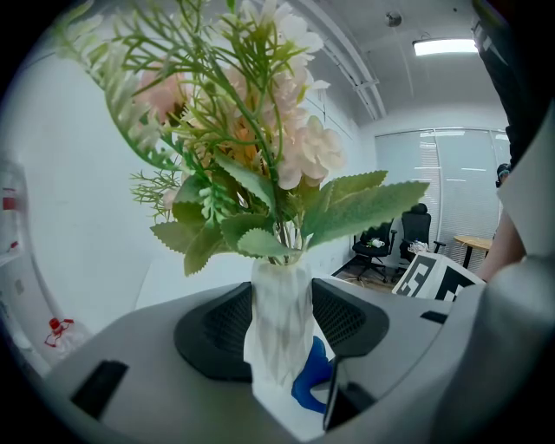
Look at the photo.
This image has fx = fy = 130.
Which is farther from the spot the photo was taken from, the point at (x=372, y=148) or the vase at pixel (x=278, y=285)?
The point at (x=372, y=148).
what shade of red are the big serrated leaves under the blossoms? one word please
green
Which is closer to where the photo was taken from, the point at (x=157, y=263) or the point at (x=321, y=142)?
The point at (x=321, y=142).
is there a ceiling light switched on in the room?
yes, it's on
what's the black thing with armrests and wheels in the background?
it's an office chair.
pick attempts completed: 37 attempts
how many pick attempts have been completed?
37 attempts
